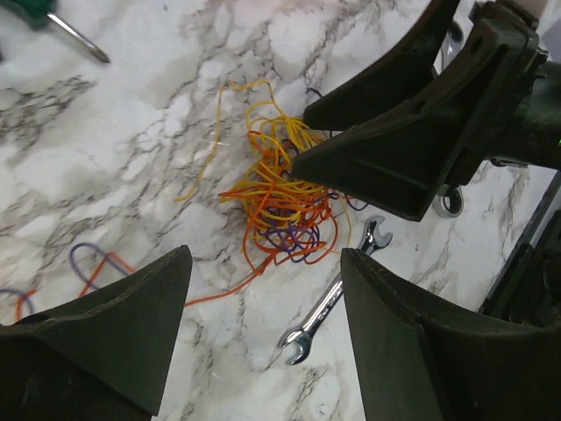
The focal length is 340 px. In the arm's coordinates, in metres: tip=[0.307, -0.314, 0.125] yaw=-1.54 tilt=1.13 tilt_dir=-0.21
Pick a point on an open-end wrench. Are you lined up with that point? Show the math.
Open-end wrench: at (301, 335)
Going straight down, the gripper lands at: (208, 267)
Offset right in the picture ≈ 0.073 m
Offset up in the picture ≈ -0.050 m
Picture right, in the arm's axes = (cos(yaw), sin(yaw)) = (cos(-1.54), sin(-1.54)) = (0.031, -1.000)
Picture up, in the arm's axes = (-sin(yaw), cos(yaw)) = (1.000, 0.031)
Move = offset right × picture right + offset up × picture up = 0.073 × (0.031, -1.000) + (-0.050) × (1.000, 0.031) = (-0.048, -0.075) m
Target = tip + move = (0.307, -0.314) + (-0.048, -0.075) = (0.259, -0.389) m
Length of the move = √((-0.048)² + (-0.075)²) = 0.089 m
Lined up (within 0.02 m)? 0.089 ≥ 0.02, so no
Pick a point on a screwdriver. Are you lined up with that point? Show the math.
Screwdriver: at (33, 13)
Going straight down, the gripper lands at: (208, 267)
Offset right in the picture ≈ -0.116 m
Offset up in the picture ≈ 0.145 m
Picture right, in the arm's axes = (cos(yaw), sin(yaw)) = (cos(-1.54), sin(-1.54)) = (0.031, -1.000)
Picture up, in the arm's axes = (-sin(yaw), cos(yaw)) = (1.000, 0.031)
Move = offset right × picture right + offset up × picture up = -0.116 × (0.031, -1.000) + 0.145 × (1.000, 0.031) = (0.141, 0.120) m
Target = tip + move = (0.307, -0.314) + (0.141, 0.120) = (0.448, -0.194) m
Length of the move = √(0.141² + 0.120²) = 0.185 m
Lined up (within 0.02 m)? 0.185 ≥ 0.02, so no
